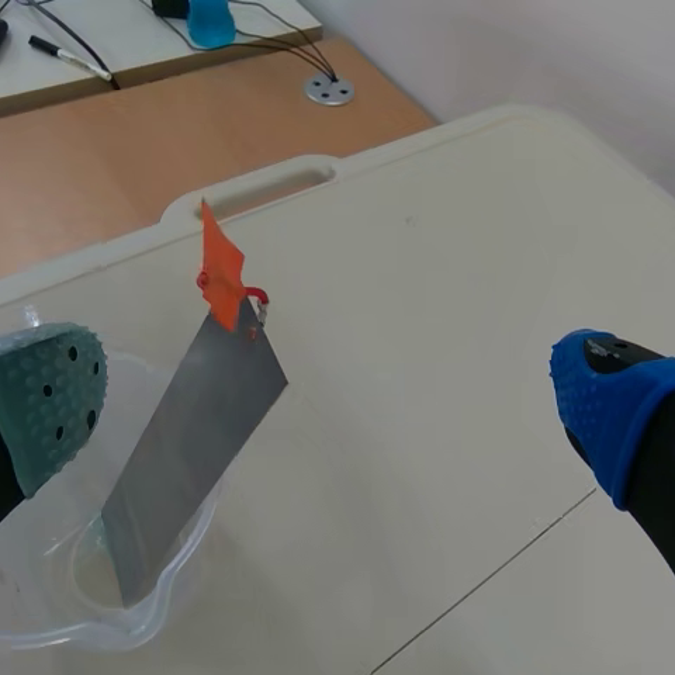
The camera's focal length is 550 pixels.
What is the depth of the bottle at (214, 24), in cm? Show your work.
Actual size ≈ 6.6 cm
Edge pixels: (187, 24), (234, 24)
Size in the image = 234 − 187 = 47 px
Depth = focal length × actual size ÷ size in the image = 550 × 6.6 ÷ 47 = 77.2 cm
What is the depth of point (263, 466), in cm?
26.4
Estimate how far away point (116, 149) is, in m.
0.670
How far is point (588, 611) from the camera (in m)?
0.244
